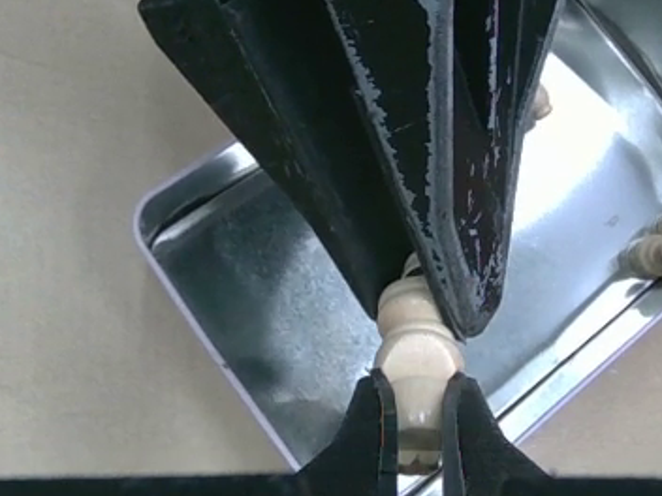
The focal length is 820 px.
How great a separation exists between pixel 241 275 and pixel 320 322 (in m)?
0.030

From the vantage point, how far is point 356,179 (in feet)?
0.499

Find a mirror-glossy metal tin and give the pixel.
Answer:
[630,128]

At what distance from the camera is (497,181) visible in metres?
0.155

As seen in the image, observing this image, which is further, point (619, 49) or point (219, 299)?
point (619, 49)

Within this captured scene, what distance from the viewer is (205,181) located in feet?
0.826

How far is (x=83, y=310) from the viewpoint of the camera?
266mm

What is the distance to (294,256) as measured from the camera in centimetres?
27.4

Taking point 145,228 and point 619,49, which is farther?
point 619,49

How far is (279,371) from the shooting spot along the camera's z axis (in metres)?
0.266

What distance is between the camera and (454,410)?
118mm

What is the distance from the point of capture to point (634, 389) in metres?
0.282

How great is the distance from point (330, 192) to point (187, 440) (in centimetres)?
13.7

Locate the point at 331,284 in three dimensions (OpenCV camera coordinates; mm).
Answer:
(1, 12, 274)

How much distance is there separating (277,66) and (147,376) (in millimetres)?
149

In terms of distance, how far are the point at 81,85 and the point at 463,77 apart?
174 millimetres

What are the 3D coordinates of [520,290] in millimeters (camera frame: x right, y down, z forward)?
(66, 15, 281)

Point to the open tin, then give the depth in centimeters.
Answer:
(649, 81), 29.9 centimeters
